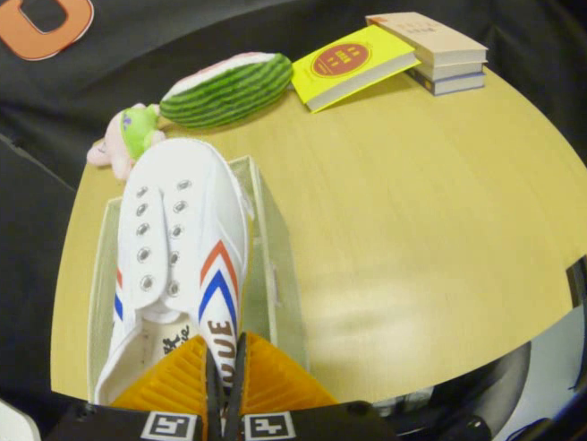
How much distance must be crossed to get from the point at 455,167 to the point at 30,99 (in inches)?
44.31

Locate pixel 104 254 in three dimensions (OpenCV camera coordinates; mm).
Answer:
(-207, 43, 274)

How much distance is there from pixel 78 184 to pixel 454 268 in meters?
1.217

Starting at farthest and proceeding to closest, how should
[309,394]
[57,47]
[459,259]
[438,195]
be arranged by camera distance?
[57,47] > [438,195] > [459,259] > [309,394]

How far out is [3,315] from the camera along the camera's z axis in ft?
1.763

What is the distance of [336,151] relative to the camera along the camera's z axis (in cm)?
50.2

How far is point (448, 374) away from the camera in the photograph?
0.938ft

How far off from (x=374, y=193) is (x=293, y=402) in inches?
15.73

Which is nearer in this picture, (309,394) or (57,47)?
(309,394)

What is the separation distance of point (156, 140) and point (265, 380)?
609mm

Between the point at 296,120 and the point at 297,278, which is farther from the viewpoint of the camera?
the point at 296,120

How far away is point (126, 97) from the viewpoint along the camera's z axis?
698mm

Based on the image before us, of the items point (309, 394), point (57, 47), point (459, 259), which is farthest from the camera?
point (57, 47)

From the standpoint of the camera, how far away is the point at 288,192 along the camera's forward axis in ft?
1.588

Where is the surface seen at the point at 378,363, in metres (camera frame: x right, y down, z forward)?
(0.118, 0.201, 0.321)

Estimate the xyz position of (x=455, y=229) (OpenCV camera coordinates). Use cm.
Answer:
(23.8, 1.2, 38.2)

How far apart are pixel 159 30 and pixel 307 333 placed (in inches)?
33.21

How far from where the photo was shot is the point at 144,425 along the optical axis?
0.053m

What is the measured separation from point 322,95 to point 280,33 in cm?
33.4

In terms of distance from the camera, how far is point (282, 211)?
470mm

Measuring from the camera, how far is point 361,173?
0.468 m

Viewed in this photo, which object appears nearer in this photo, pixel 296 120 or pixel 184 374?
pixel 184 374

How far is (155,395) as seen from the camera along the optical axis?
7.6cm
